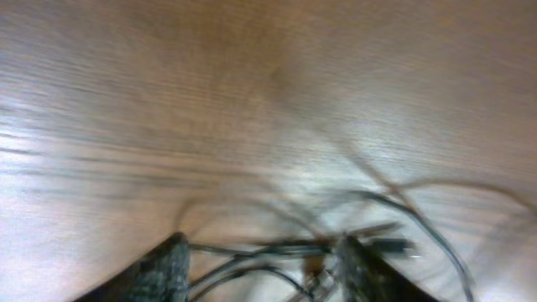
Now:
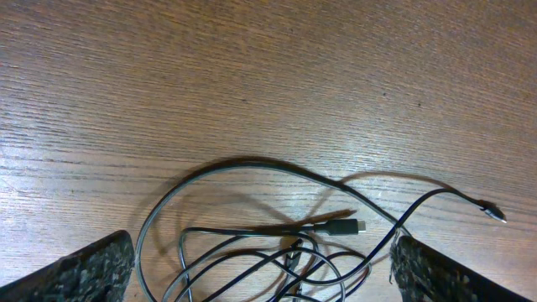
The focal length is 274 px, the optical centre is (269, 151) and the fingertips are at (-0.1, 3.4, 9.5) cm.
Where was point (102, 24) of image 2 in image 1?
out of view
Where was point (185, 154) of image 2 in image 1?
[185, 147]
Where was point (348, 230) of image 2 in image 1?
[393, 250]
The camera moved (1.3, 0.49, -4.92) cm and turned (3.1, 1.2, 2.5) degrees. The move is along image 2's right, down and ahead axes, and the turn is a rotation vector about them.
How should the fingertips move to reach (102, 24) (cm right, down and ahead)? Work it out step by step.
In image 1: out of view, so can't triangulate
Depth by eye ≈ 12.6 cm
Right of the camera = (x - centre x) * depth / focal length = (102 - 269) * 12.6 / 274 = -7.7 cm
Down from the camera = (y - centre y) * depth / focal length = (24 - 151) * 12.6 / 274 = -5.8 cm
From the fingertips = (right, down, depth) - fingertips = (-7.7, -5.8, 12.6) - (-0.1, 3.4, 9.5) = (-7.6, -9.2, 3.1) cm
Would closing now pinch that exact spot? no
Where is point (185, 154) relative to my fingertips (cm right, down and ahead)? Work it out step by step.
In image 1: (185, 147)
Lens distortion: small
With the camera's turn undone = (185, 147) rotated by (-3.1, -1.2, -2.5) degrees = (179, 166)
Disparity in y = 166 - 154 = 12 px
Pixels from centre = 166 - 151 = 15 px
Depth = (focal length * move down - pixels from centre * move ahead) / disparity = (274 * 0.49 - 15 * (-4.92)) / 12 = (134.26 - (-73.8)) / 12 = 208.06 / 12 = 17.3 cm
Right of the camera = (x - centre x) * depth / focal length = (185 - 269) * 17.3 / 274 = -5.3 cm
Down from the camera = (y - centre y) * depth / focal length = (154 - 151) * 17.3 / 274 = 0.2 cm
From the fingertips = (right, down, depth) - fingertips = (-5.3, 0.2, 17.3) - (-0.1, 3.4, 9.5) = (-5.2, -3.2, 7.8) cm
Would closing now pinch that exact spot? no
